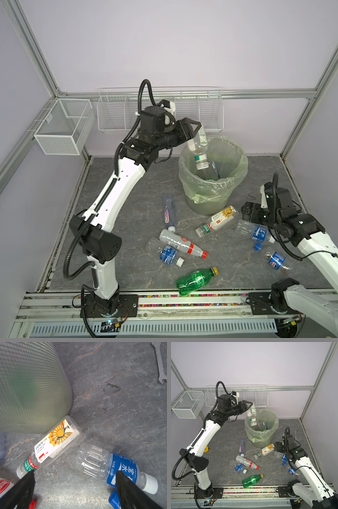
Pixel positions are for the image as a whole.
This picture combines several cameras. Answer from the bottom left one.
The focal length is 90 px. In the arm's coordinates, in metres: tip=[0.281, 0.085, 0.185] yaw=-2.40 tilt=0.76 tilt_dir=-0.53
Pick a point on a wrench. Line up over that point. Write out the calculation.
Wrench: pixel (159, 363)
Going straight down, the gripper lands at: (88, 460)
Offset right in the image ≈ 0.201 m
Offset up in the image ≈ 0.236 m
Image right, in the arm's axes = (cos(yaw), sin(yaw)) = (cos(-2.40), sin(-2.40)) = (-0.737, -0.675)
Image up, in the arm's axes = (-sin(yaw), cos(yaw)) = (0.675, -0.737)
Move = offset right · image right + offset up · image up = 0.201 · (-0.737, -0.675) + 0.236 · (0.675, -0.737) = (0.011, -0.310) m
Target = tip + move = (0.281, 0.085) + (0.011, -0.310) = (0.292, -0.225) m
Distance to move = √(0.011² + (-0.310)²) = 0.310 m
Lined up before the move (within 0.02 m)? 0.310 ≥ 0.02, so no
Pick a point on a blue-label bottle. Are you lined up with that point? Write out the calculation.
Blue-label bottle: pixel (113, 466)
Going straight down, the gripper lands at: (88, 460)
Offset right in the image ≈ 0.051 m
Offset up in the image ≈ -0.008 m
Image right, in the arm's axes = (cos(yaw), sin(yaw)) = (cos(-2.40), sin(-2.40)) = (-0.737, -0.675)
Image up, in the arm's axes = (-sin(yaw), cos(yaw)) = (0.675, -0.737)
Move = offset right · image right + offset up · image up = 0.051 · (-0.737, -0.675) + (-0.008) · (0.675, -0.737) = (-0.043, -0.029) m
Target = tip + move = (0.281, 0.085) + (-0.043, -0.029) = (0.238, 0.056) m
Distance to move = √((-0.043)² + (-0.029)²) = 0.052 m
Lined up (within 0.02 m)? 0.052 ≥ 0.02, so no
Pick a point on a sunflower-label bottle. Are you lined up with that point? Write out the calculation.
Sunflower-label bottle: pixel (55, 441)
Going straight down, the gripper lands at: (88, 460)
Offset right in the image ≈ -0.075 m
Offset up in the image ≈ 0.039 m
Image right, in the arm's axes = (cos(yaw), sin(yaw)) = (cos(-2.40), sin(-2.40)) = (-0.737, -0.675)
Image up, in the arm's axes = (-sin(yaw), cos(yaw)) = (0.675, -0.737)
Move = offset right · image right + offset up · image up = -0.075 · (-0.737, -0.675) + 0.039 · (0.675, -0.737) = (0.082, 0.022) m
Target = tip + move = (0.281, 0.085) + (0.082, 0.022) = (0.363, 0.107) m
Distance to move = √(0.082² + 0.022²) = 0.085 m
Lined up (within 0.02 m)? 0.085 ≥ 0.02, so no
